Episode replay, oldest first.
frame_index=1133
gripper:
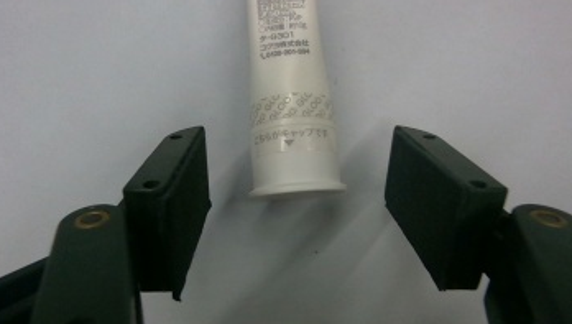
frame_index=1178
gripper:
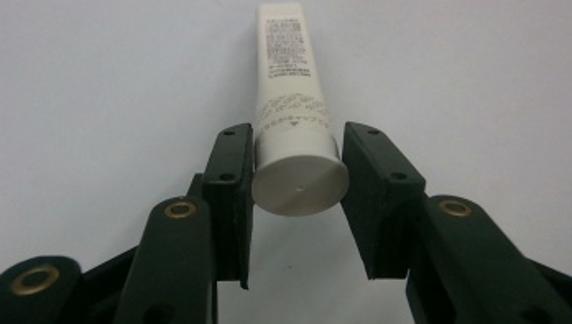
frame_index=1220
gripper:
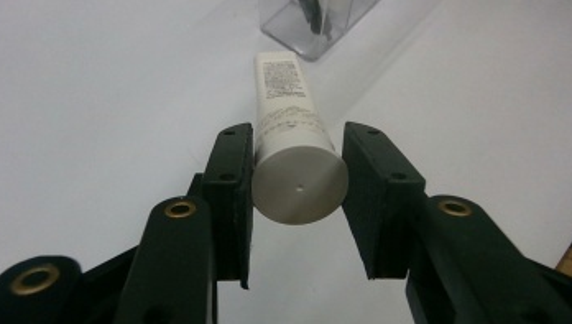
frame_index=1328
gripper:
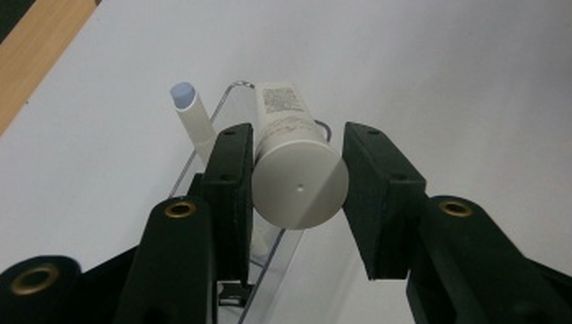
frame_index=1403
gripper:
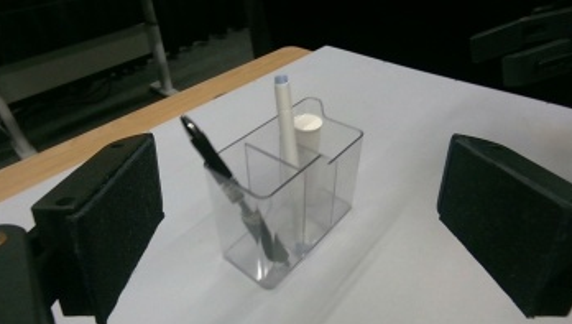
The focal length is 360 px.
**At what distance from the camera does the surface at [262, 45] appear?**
The z-distance from the camera to the surface at [262, 45] is 1.54 m.

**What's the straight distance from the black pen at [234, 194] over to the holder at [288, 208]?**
The estimated distance from the holder at [288, 208] to the black pen at [234, 194] is 0.04 m.

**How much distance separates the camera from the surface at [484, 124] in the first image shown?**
In camera coordinates, the surface at [484, 124] in the first image shown has a depth of 0.11 m.

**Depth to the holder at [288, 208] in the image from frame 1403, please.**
The holder at [288, 208] in the image from frame 1403 is at a depth of 0.25 m.

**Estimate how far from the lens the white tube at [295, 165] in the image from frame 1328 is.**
The distance from the camera to the white tube at [295, 165] in the image from frame 1328 is 0.09 m.

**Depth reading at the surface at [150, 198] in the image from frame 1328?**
The range from the camera to the surface at [150, 198] in the image from frame 1328 is 0.29 m.

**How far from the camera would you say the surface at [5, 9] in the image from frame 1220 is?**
The surface at [5, 9] in the image from frame 1220 is at a depth of 0.31 m.

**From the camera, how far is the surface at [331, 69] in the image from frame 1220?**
The surface at [331, 69] in the image from frame 1220 has a depth from the camera of 0.28 m.

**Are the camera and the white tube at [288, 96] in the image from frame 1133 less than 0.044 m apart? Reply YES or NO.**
NO

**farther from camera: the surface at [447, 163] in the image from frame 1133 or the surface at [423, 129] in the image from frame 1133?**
For the surface at [447, 163] in the image from frame 1133 versus the surface at [423, 129] in the image from frame 1133, the deeper object is the surface at [423, 129] in the image from frame 1133.

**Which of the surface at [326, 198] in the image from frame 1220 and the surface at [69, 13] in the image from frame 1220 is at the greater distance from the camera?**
Of the surface at [326, 198] in the image from frame 1220 and the surface at [69, 13] in the image from frame 1220, the one with the larger depth is the surface at [69, 13] in the image from frame 1220.

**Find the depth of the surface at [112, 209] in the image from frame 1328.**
The photo places the surface at [112, 209] in the image from frame 1328 at a depth of 0.29 m.

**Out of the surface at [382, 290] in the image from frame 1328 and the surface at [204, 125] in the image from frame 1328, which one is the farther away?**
Between the surface at [204, 125] in the image from frame 1328 and the surface at [382, 290] in the image from frame 1328, the one that lies farther from the camera is the surface at [382, 290] in the image from frame 1328.

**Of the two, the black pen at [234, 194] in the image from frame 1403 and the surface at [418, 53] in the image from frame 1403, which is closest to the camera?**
Comparing the black pen at [234, 194] in the image from frame 1403 and the surface at [418, 53] in the image from frame 1403, the smaller distance from the camera belongs to the black pen at [234, 194] in the image from frame 1403.

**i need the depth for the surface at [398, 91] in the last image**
Along the camera's viewing axis, the surface at [398, 91] in the last image is 0.55 m out.

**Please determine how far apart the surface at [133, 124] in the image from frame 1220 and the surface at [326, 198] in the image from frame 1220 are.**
The 3D distance between the surface at [133, 124] in the image from frame 1220 and the surface at [326, 198] in the image from frame 1220 comes to 0.22 m.

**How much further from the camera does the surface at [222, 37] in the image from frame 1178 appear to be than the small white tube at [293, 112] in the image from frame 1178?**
How much farther the surface at [222, 37] in the image from frame 1178 is than the small white tube at [293, 112] in the image from frame 1178 from the camera: 0.06 m.

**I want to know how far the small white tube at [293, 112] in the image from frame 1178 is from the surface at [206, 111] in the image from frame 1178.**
The small white tube at [293, 112] in the image from frame 1178 and the surface at [206, 111] in the image from frame 1178 are 0.07 m apart.

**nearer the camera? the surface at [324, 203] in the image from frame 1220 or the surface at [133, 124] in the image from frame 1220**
Of the surface at [324, 203] in the image from frame 1220 and the surface at [133, 124] in the image from frame 1220, the shallower in depth is the surface at [324, 203] in the image from frame 1220.

